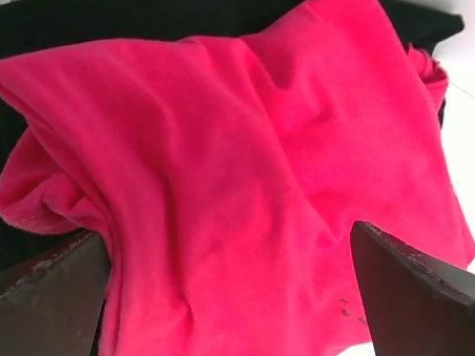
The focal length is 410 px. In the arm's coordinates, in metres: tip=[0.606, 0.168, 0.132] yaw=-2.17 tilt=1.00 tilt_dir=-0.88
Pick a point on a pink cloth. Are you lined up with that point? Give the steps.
Pink cloth: pixel (224, 162)
Where the gripper would land, going straight down: (209, 229)
Offset right in the picture ≈ 0.006 m
Offset up in the picture ≈ 0.028 m
Picture right, in the arm's axes = (cos(yaw), sin(yaw)) = (cos(-2.17), sin(-2.17)) = (-0.564, -0.826)
Picture up, in the arm's axes = (-sin(yaw), cos(yaw)) = (0.826, -0.564)
Move = offset right · picture right + offset up · picture up = 0.006 · (-0.564, -0.826) + 0.028 · (0.826, -0.564) = (0.020, -0.021) m
New position = tip + move = (0.606, 0.168) + (0.020, -0.021) = (0.626, 0.147) m
Distance to move = √(0.020² + (-0.021)²) = 0.029 m
Lined up (within 0.02 m)? 0.029 ≥ 0.02, so no
